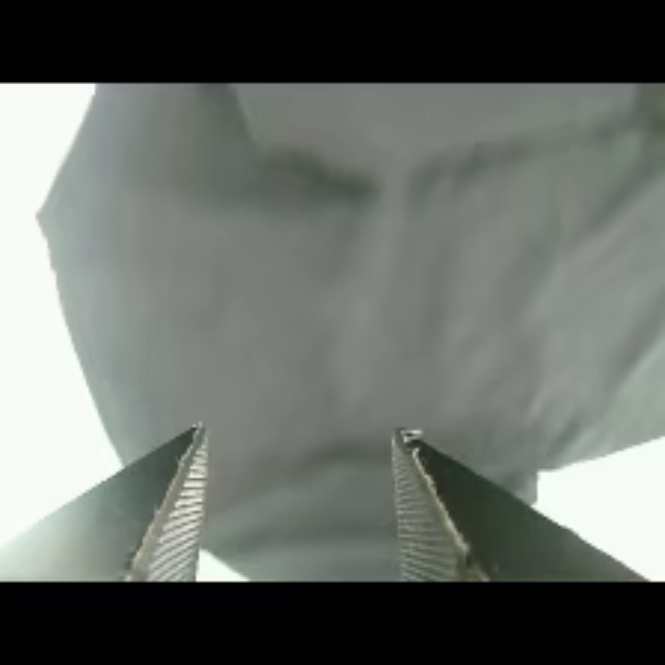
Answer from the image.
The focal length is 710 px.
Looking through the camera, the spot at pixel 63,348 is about 27 cm away.
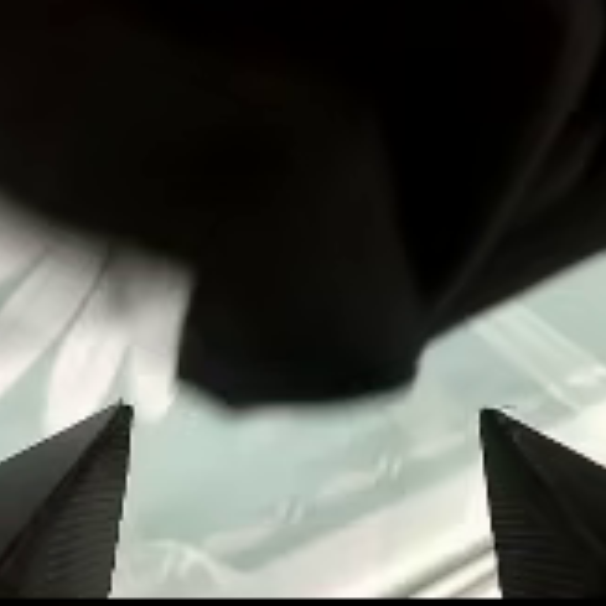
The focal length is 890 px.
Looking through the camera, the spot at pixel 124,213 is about 16 cm away.
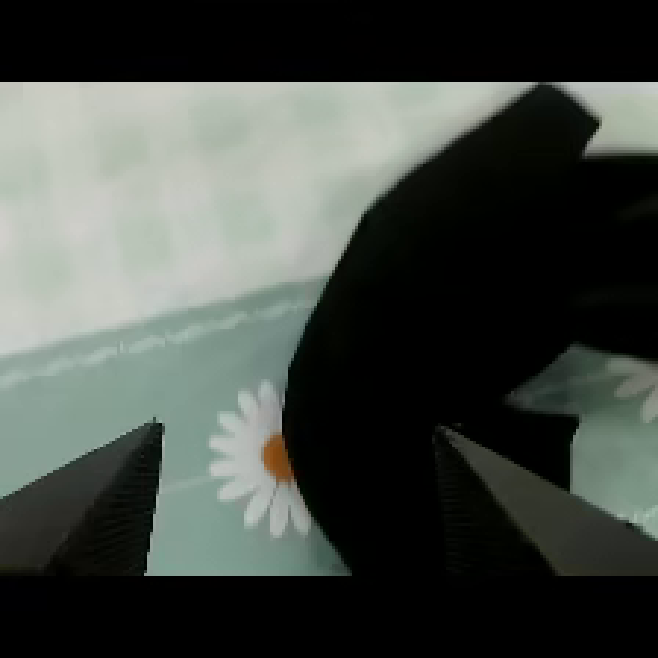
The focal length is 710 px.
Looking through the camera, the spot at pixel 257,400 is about 53 cm away.
